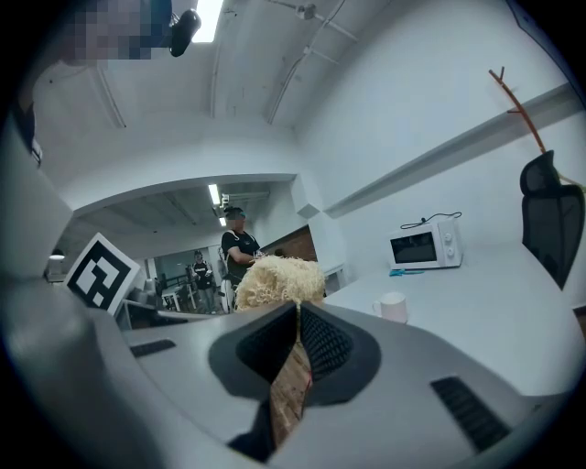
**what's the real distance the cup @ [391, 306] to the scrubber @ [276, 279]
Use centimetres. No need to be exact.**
42 centimetres

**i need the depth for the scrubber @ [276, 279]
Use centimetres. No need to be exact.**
12 centimetres

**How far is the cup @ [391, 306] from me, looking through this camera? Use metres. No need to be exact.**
0.34 metres

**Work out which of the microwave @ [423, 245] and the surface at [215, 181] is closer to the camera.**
The microwave @ [423, 245]

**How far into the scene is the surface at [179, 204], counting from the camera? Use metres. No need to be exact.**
3.71 metres

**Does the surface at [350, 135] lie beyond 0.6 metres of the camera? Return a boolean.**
True

